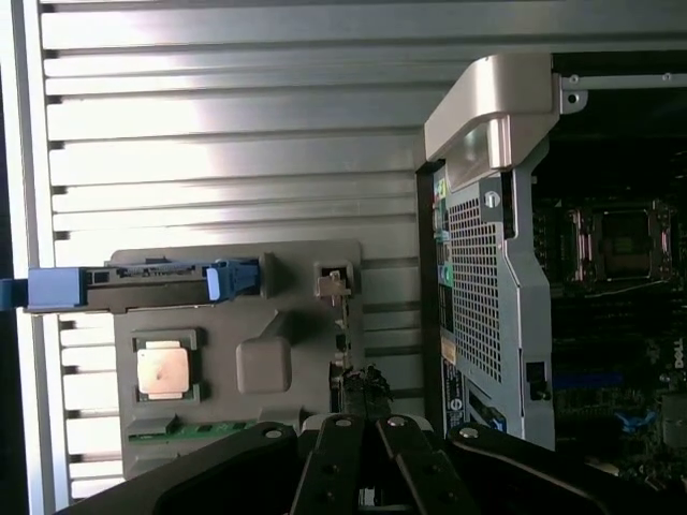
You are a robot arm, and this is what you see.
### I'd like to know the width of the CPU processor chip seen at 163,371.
42 mm

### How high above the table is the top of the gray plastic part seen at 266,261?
45 mm

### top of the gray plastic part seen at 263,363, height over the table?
146 mm

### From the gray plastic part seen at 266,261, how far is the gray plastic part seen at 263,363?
125 mm

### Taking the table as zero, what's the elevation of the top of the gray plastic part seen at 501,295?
168 mm

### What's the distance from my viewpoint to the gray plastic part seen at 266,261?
344 mm

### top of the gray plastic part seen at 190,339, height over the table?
21 mm

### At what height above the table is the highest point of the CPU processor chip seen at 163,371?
25 mm

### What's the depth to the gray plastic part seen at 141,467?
353 mm

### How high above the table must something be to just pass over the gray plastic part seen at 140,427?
33 mm

